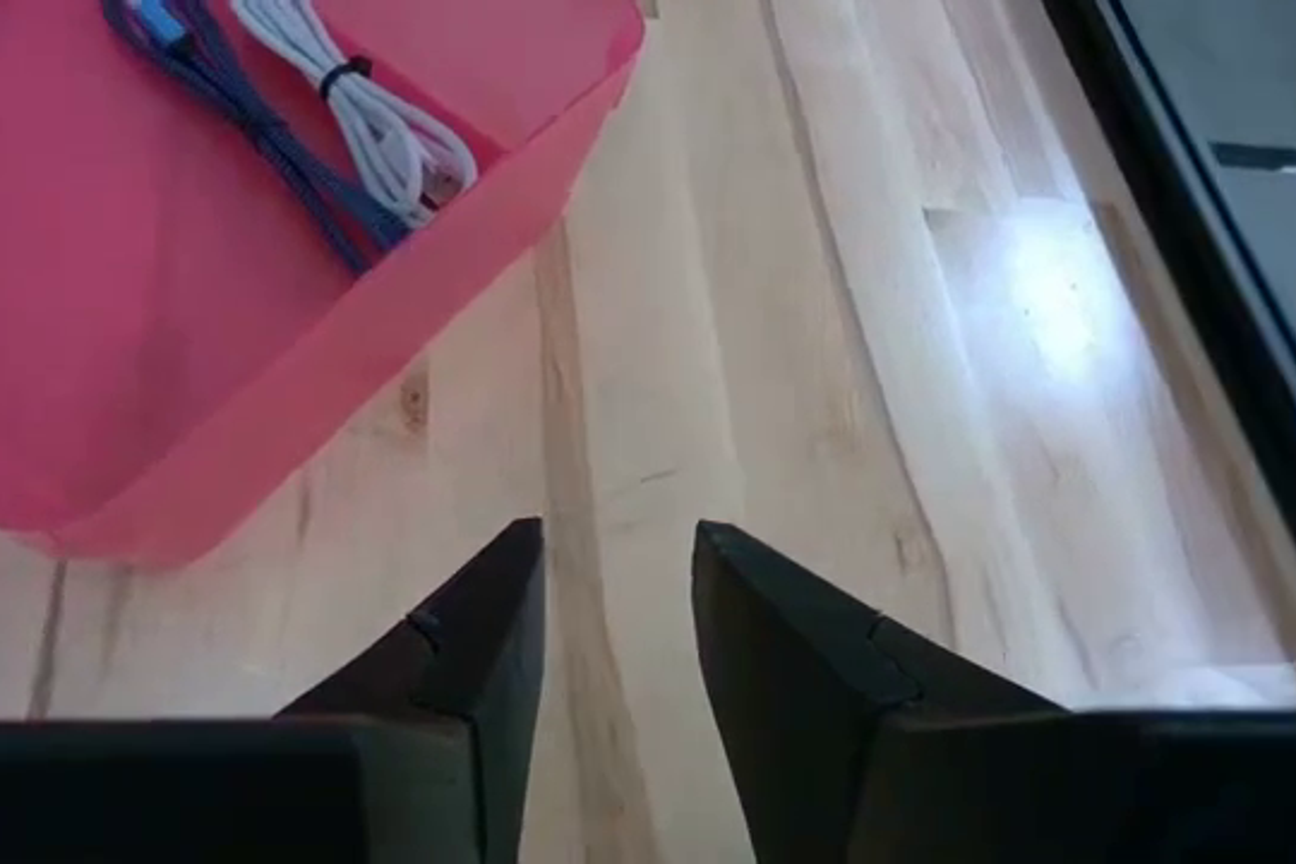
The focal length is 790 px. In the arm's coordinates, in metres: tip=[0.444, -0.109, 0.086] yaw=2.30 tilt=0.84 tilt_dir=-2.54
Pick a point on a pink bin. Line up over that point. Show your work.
Pink bin: pixel (92, 327)
Spot straight below the gripper: (547, 676)
Gap right in the picture ~ -0.125 m
Gap up in the picture ~ 0.085 m
Picture right, in the arm's axes = (cos(yaw), sin(yaw)) = (cos(2.30), sin(2.30)) = (-0.666, 0.746)
Picture up, in the arm's axes = (-sin(yaw), cos(yaw)) = (-0.746, -0.666)
Move = gap right * picture right + gap up * picture up = -0.125 * (-0.666, 0.746) + 0.085 * (-0.746, -0.666) = (0.020, -0.150) m
Target = tip + move = (0.444, -0.109) + (0.020, -0.150) = (0.464, -0.259) m
Distance to move = sqrt(0.020**2 + (-0.150)**2) = 0.151 m
Lined up before moving (within 0.02 m)? 0.151 >= 0.02, so no
